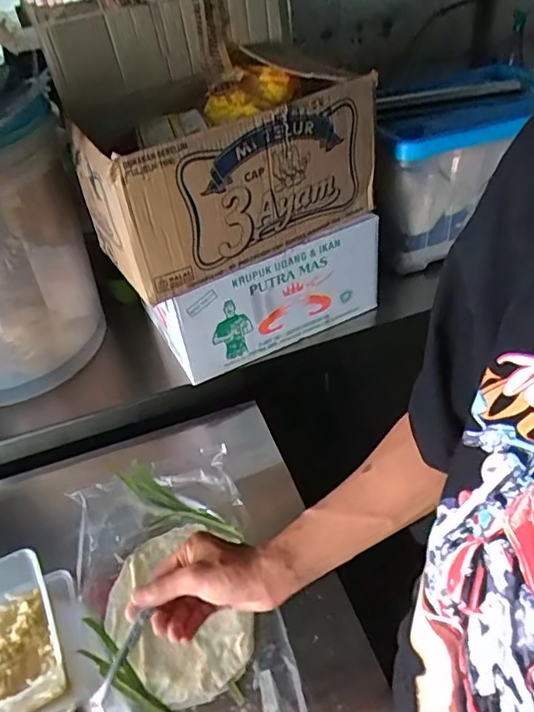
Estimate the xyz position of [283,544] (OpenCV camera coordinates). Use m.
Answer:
(0.015, 0.163, 0.486)

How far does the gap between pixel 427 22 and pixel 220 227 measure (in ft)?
3.790

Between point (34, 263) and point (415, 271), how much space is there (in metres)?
0.696

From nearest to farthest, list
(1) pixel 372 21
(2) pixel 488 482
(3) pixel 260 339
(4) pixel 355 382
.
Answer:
(2) pixel 488 482 < (3) pixel 260 339 < (4) pixel 355 382 < (1) pixel 372 21

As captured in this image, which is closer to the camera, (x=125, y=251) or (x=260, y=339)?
(x=125, y=251)

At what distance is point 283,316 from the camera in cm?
93.5

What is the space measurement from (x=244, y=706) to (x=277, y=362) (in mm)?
525

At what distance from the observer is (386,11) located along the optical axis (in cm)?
140.3

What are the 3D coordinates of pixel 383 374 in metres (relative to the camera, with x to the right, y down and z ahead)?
(0.226, 0.036, 1.090)

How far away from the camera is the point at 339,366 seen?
104.9 cm

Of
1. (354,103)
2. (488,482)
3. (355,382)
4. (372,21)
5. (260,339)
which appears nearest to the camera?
(488,482)

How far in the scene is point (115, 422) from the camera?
93.6cm

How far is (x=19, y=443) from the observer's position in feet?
2.971

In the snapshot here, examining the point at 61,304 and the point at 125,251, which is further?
the point at 61,304

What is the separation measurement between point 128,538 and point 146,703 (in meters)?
0.219

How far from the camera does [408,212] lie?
3.309ft

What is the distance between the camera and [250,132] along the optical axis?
72.6cm

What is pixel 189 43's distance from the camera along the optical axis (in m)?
0.865

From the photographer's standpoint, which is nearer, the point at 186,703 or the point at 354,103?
the point at 186,703

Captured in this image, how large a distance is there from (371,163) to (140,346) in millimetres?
611

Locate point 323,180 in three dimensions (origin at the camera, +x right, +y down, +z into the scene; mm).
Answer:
(84, -260, 829)

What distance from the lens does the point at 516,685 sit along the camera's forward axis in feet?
1.034

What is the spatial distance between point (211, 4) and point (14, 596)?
89.0 centimetres
